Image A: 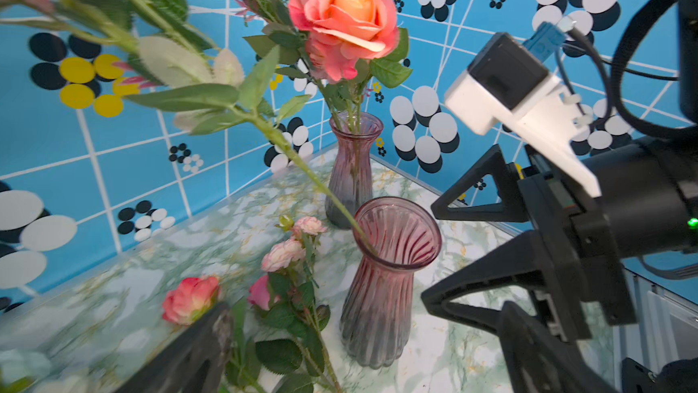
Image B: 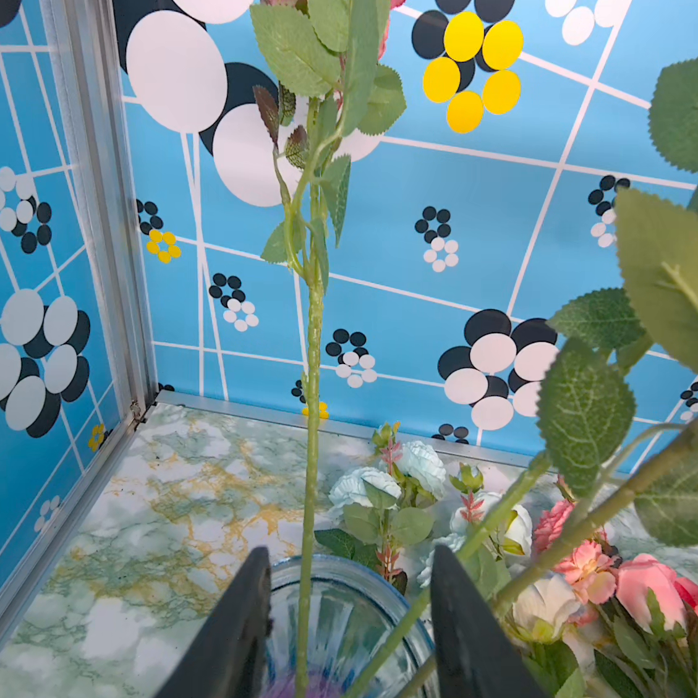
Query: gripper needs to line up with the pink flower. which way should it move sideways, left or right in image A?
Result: left
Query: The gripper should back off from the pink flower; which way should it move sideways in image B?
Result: left
